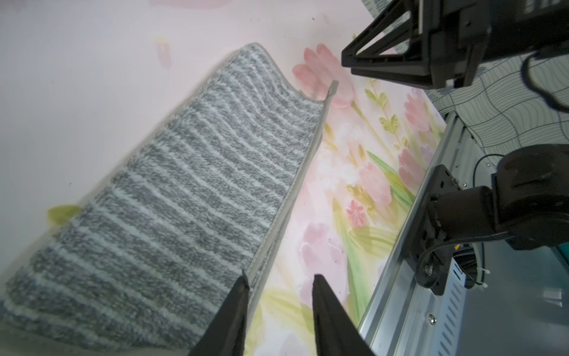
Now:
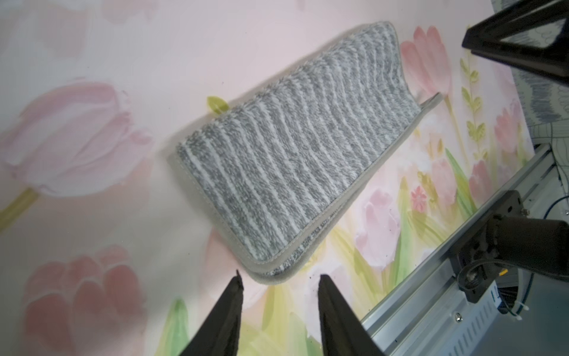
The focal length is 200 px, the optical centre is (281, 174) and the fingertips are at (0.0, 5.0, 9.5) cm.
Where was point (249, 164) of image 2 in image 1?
[125, 269]
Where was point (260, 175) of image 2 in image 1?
[147, 274]
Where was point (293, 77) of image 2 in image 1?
[157, 141]
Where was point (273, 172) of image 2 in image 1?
[165, 260]
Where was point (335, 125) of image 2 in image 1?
[233, 167]
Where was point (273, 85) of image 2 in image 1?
[132, 160]
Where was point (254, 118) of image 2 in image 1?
[110, 213]
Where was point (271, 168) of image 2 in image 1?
[162, 256]
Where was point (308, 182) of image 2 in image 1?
[219, 246]
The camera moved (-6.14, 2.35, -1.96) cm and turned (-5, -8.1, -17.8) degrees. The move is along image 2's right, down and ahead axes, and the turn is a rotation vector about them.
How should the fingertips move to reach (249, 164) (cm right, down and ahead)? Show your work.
In image 1: (125, 269)
Lens distortion: small
Corrected for the turn = (125, 269) rotated by (5, 8.1, 17.8) degrees = (153, 199)
Disparity in x = 153 - 249 = -96 px
Pixels from centre = 153 - 281 = -128 px
Depth = (focal length × move right - pixels from centre × move ahead) / disparity = (200 × (-6.14) - (-128) × (-1.96)) / (-96) = (-1228 - 250.88) / (-96) = -1478.88 / (-96) = 15.4 cm
Right of the camera = (x - centre x) × depth / focal length = (249 - 281) × 15.4 / 200 = -2.5 cm
Down from the camera = (y - centre y) × depth / focal length = (164 - 174) × 15.4 / 200 = -0.8 cm
From the fingertips = (right, down, depth) - fingertips = (-2.5, -0.8, 15.4) - (0.0, 5.0, 9.5) = (-2.5, -5.8, 5.9) cm
Between the fingers? no
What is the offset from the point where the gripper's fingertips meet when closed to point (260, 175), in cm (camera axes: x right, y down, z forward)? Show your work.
In image 1: (147, 274)
Lens distortion: small
Corrected for the turn = (147, 274) rotated by (5, 8.1, 17.8) degrees = (169, 210)
Disparity in x = 169 - 260 = -91 px
Pixels from centre = 169 - 281 = -112 px
Depth = (focal length × move right - pixels from centre × move ahead) / disparity = (200 × (-6.14) - (-112) × (-1.96)) / (-91) = (-1228 - 219.52) / (-91) = -1447.52 / (-91) = 15.9 cm
Right of the camera = (x - centre x) × depth / focal length = (260 - 281) × 15.9 / 200 = -1.7 cm
Down from the camera = (y - centre y) × depth / focal length = (175 - 174) × 15.9 / 200 = 0.1 cm
From the fingertips = (right, down, depth) - fingertips = (-1.7, 0.1, 15.9) - (0.0, 5.0, 9.5) = (-1.7, -4.9, 6.4) cm
Between the fingers? no
